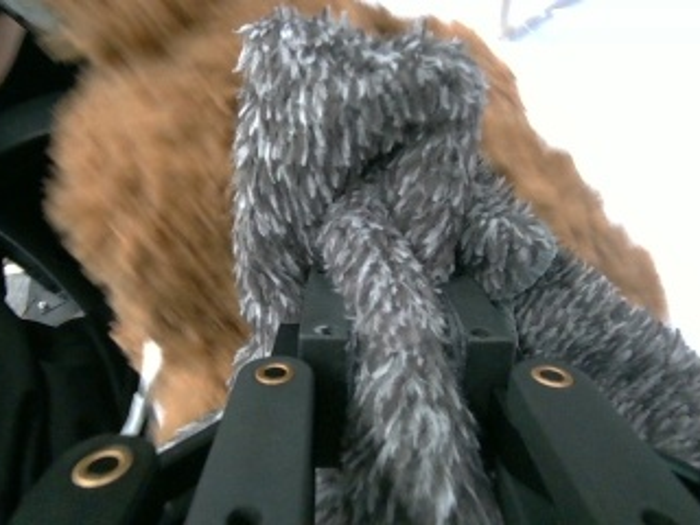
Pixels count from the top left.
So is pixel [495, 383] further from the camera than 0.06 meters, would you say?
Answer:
Yep.
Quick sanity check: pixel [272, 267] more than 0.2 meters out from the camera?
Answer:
Nope.
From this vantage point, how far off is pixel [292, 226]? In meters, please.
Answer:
0.09 meters.
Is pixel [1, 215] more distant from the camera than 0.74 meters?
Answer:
Nope.
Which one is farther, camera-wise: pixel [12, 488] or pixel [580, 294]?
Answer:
Pixel [12, 488].
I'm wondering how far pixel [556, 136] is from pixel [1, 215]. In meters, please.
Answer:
0.51 meters.
